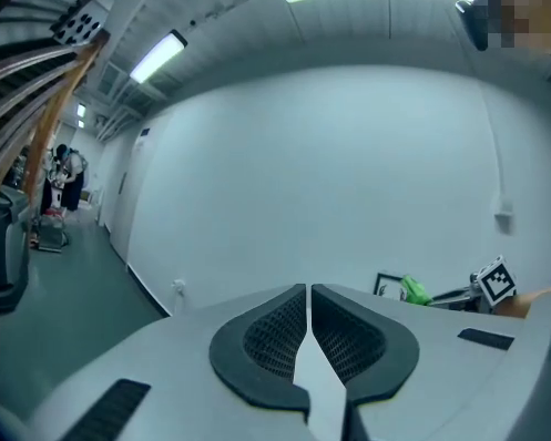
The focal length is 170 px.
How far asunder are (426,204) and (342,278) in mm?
496

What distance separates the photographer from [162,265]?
4.329 ft

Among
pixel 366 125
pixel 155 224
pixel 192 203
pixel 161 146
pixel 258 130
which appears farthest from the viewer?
pixel 161 146

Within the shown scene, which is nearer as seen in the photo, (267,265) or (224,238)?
(267,265)

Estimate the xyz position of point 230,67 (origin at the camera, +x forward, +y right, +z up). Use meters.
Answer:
(1.321, -0.534, 1.547)

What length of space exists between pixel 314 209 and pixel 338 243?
0.193 meters

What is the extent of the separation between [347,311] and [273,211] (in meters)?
0.810

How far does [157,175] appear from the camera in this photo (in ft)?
5.061

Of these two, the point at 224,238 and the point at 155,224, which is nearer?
the point at 224,238

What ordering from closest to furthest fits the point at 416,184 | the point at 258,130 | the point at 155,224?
the point at 416,184
the point at 258,130
the point at 155,224

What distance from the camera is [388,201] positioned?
0.620 metres

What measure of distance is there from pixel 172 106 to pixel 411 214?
8.706ft

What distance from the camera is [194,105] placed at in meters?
1.455

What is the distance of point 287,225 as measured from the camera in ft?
2.725

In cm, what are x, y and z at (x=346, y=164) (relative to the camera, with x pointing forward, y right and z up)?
(72.0, 33.5, 26.7)

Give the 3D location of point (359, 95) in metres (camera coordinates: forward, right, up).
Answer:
(0.707, 0.452, 0.698)

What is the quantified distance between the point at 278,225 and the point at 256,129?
65.3 cm

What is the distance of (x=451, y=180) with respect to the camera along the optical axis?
0.482m

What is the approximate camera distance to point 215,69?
4.756 ft

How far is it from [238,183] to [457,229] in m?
1.157

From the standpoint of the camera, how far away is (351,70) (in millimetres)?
737

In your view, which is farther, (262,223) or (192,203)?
(192,203)

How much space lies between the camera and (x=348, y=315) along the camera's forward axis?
7.1cm
